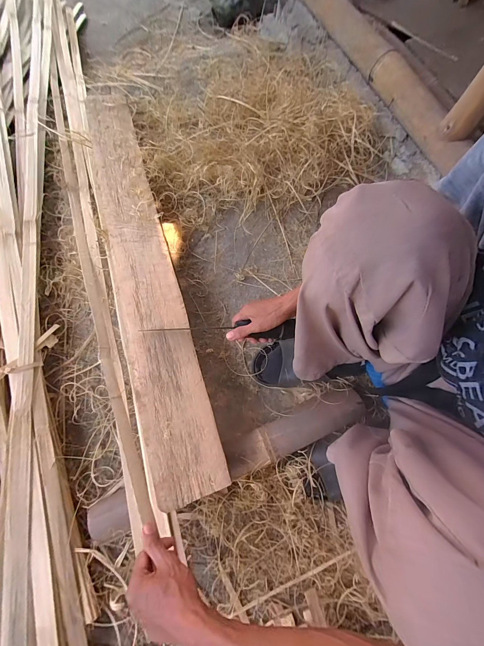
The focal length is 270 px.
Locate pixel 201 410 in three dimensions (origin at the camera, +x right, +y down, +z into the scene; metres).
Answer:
(-0.075, 0.161, 0.493)

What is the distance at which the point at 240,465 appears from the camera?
1.670ft

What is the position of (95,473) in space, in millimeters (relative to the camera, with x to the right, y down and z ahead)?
(-293, 302, 538)

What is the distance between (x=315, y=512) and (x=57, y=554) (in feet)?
1.527

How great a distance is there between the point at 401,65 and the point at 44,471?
1217 mm

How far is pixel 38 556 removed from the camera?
45.1 cm

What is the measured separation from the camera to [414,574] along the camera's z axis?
0.157m

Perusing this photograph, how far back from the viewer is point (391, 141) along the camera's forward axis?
2.401 feet

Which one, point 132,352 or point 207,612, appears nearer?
point 207,612

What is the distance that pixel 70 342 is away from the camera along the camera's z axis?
2.057 feet

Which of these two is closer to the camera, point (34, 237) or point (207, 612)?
point (207, 612)

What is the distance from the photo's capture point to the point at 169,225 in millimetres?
718

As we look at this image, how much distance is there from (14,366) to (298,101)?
3.089ft

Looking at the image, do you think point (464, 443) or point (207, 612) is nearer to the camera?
point (464, 443)

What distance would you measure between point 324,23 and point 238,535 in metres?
1.356

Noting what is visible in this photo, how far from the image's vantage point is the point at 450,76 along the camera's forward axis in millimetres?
688

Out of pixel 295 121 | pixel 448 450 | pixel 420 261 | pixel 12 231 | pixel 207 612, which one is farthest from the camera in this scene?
pixel 295 121

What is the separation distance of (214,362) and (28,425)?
37.5 centimetres

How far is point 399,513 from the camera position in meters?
0.185

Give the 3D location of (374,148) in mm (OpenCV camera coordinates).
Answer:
(364, -478, 738)

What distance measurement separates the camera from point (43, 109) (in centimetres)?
80.4

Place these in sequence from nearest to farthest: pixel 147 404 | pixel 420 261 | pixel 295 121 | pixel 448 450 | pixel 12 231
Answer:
pixel 420 261
pixel 448 450
pixel 147 404
pixel 12 231
pixel 295 121

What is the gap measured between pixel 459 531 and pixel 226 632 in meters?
0.298
